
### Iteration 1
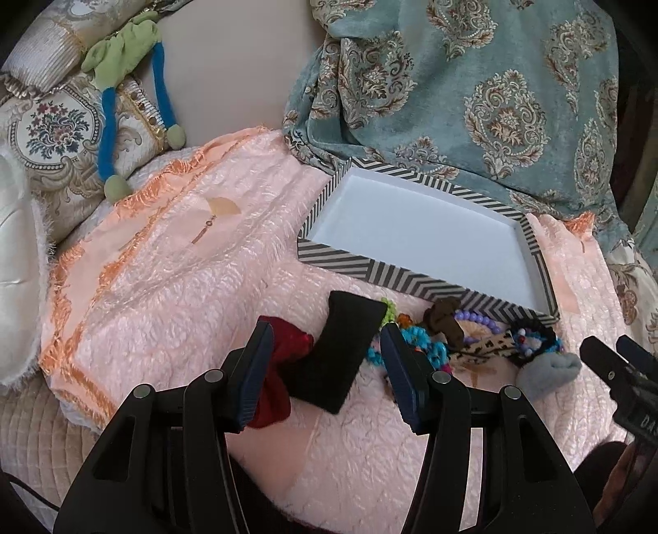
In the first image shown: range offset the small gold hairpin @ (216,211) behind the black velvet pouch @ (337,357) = 164 mm

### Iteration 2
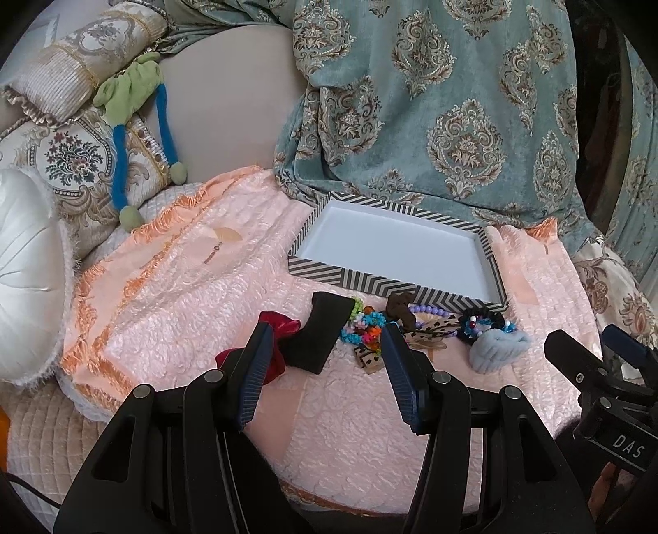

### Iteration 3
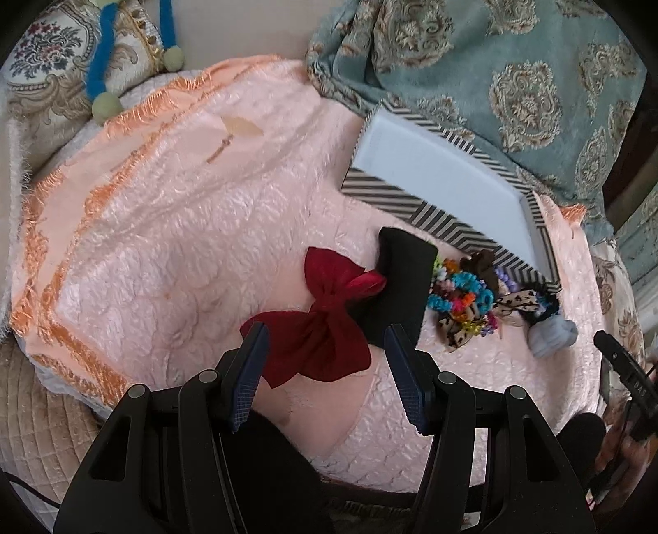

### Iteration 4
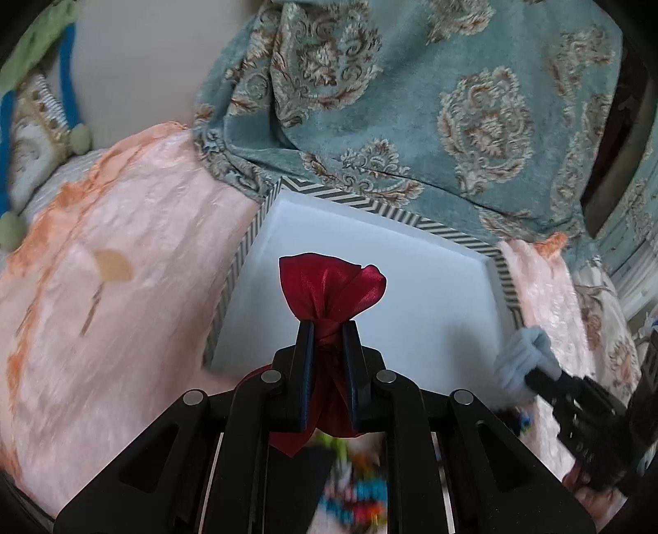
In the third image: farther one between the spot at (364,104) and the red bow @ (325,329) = The spot at (364,104)
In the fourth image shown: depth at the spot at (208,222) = 255 mm
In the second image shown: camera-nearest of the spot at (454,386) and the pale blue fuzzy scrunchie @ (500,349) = The spot at (454,386)
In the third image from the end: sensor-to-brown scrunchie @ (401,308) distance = 282 mm
